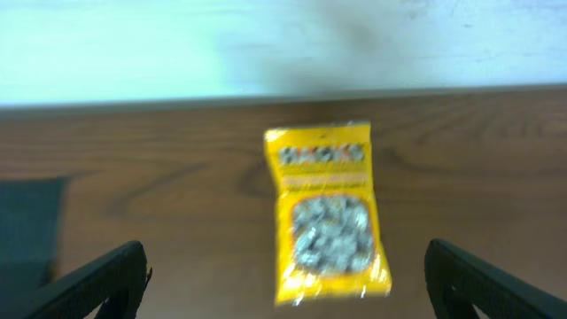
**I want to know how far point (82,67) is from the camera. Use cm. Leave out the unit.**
28.0

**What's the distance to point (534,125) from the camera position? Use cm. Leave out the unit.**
36.2

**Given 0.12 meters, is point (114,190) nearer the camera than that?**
nope

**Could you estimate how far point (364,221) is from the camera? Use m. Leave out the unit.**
0.282

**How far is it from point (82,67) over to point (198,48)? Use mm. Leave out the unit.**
117

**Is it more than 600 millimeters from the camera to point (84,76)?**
nope

